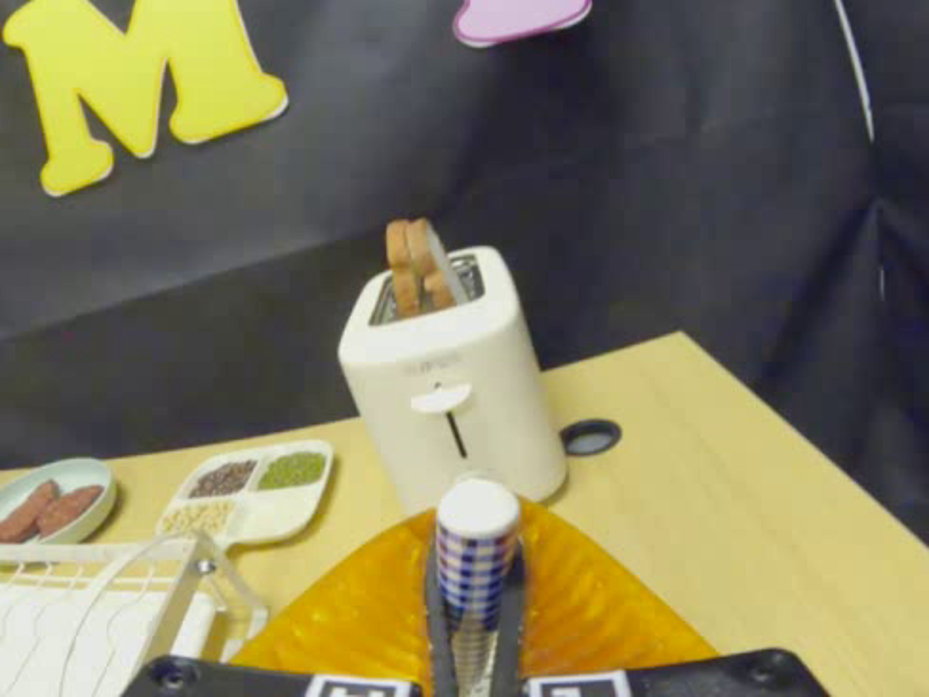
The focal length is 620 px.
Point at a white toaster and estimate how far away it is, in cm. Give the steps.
Pixel: (444, 372)
Edge pixels: (359, 415), (537, 364)
Span in the image = sqrt((537 - 359)^2 + (415 - 364)^2) = 185 px
True span: about 11.5 cm
Depth = focal length * true span / span in the image = 620 * 11.5 / 185 = 38.5 cm
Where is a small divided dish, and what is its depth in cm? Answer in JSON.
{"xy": [250, 496], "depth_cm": 48.2}
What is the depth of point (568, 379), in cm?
58.0
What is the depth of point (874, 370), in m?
0.796
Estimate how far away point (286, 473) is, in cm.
51.1
